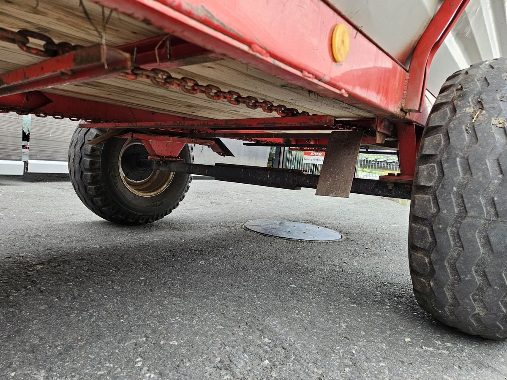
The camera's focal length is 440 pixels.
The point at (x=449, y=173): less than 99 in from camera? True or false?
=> True
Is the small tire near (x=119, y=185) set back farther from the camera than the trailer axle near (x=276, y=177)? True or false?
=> True
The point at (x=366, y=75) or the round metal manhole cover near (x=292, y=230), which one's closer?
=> The point at (x=366, y=75)
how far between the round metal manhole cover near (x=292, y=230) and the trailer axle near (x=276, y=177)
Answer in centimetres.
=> ~84.1 cm
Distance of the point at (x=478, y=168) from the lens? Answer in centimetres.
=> ~142.0 cm
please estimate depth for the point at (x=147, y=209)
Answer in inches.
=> ~109.4 in
